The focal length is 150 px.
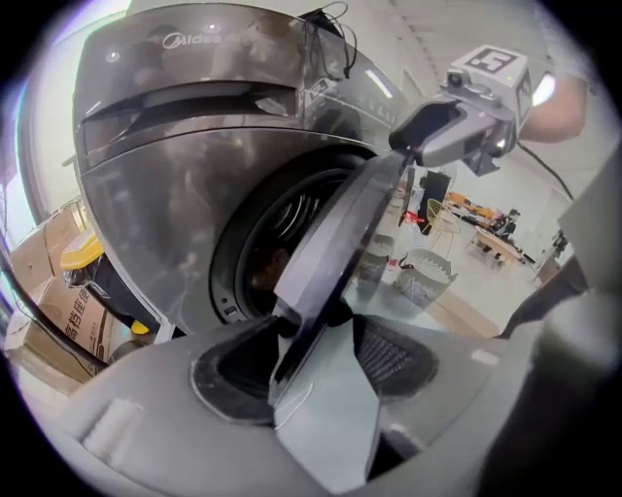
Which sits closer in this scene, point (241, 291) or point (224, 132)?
point (224, 132)

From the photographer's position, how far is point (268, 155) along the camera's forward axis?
0.120 meters

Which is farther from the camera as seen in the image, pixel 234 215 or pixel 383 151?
pixel 383 151

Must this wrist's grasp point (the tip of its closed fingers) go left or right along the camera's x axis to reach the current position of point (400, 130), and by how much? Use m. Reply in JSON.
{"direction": "right", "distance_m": 0.083}

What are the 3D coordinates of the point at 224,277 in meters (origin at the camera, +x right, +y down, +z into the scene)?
(-0.114, 0.038, 0.168)

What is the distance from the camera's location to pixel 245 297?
21.4cm

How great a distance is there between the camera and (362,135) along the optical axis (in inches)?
6.52

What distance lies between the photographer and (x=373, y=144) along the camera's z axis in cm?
18.8

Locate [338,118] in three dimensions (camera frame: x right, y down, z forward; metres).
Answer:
(0.029, -0.148, 0.134)

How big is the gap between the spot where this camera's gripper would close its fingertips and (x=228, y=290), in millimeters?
149

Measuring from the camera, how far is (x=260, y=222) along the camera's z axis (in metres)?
0.166

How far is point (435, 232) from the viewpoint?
1956 mm

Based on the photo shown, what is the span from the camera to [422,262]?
865mm

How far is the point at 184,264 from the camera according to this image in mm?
121

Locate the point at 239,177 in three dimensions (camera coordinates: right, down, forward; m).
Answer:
(-0.066, -0.063, 0.115)

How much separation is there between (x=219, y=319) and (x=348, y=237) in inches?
8.85

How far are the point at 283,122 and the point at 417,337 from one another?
7.37 inches

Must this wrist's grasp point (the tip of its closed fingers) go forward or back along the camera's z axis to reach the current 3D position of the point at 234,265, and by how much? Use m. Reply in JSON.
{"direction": "forward", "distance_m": 0.062}

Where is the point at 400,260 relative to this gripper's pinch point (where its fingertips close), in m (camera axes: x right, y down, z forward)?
(0.544, 0.028, 0.734)

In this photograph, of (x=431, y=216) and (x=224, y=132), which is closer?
(x=224, y=132)

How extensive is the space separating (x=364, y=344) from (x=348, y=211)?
0.098 m

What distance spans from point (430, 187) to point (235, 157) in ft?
8.893

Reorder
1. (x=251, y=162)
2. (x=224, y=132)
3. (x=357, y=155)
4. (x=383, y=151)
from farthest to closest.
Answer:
1. (x=383, y=151)
2. (x=357, y=155)
3. (x=251, y=162)
4. (x=224, y=132)

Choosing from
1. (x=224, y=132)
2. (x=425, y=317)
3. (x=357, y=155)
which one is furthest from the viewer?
(x=425, y=317)

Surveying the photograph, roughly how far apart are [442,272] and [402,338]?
107.9 cm

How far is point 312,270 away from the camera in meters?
0.096

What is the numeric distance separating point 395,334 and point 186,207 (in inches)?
7.01
